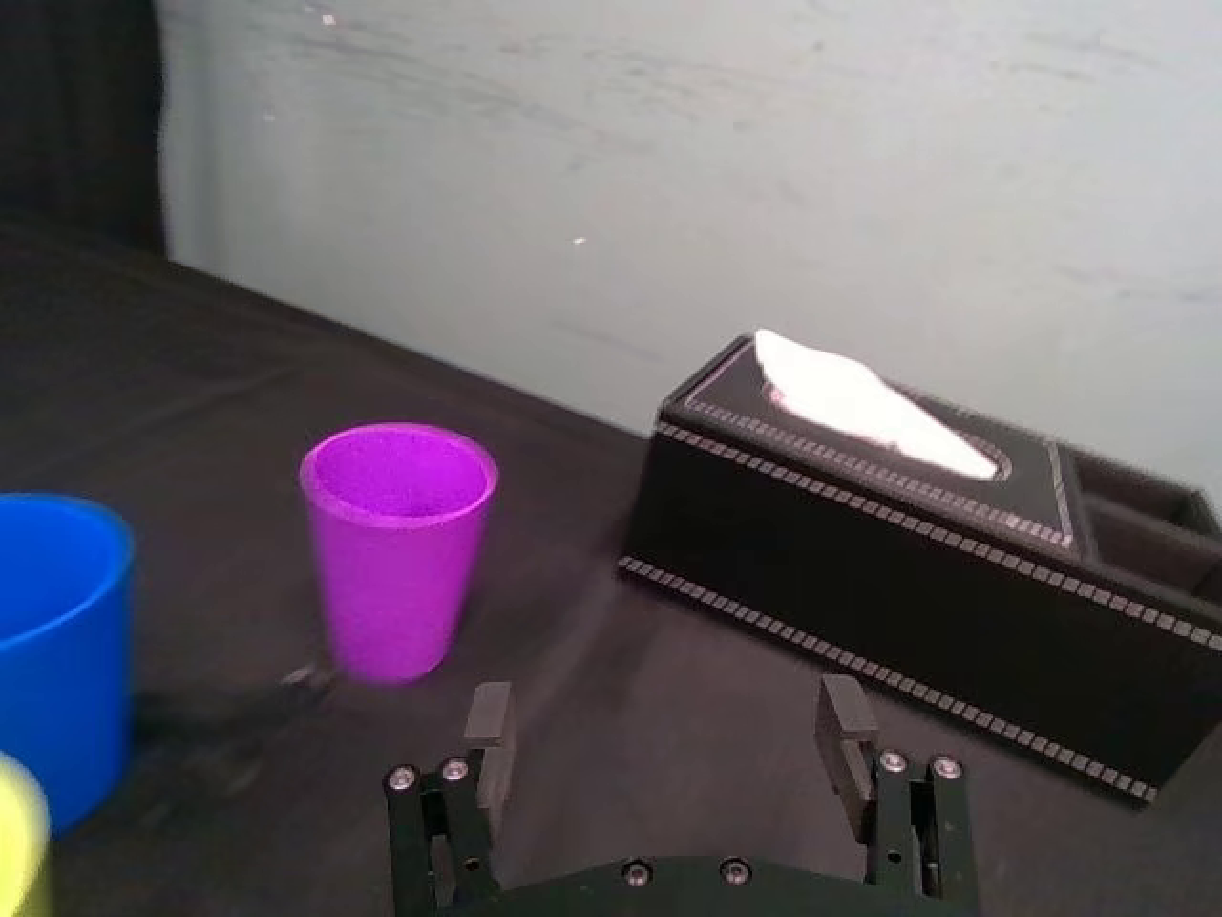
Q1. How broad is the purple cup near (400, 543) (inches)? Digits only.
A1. 2.2

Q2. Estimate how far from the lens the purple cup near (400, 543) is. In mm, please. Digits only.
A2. 238

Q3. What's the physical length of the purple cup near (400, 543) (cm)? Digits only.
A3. 9.5

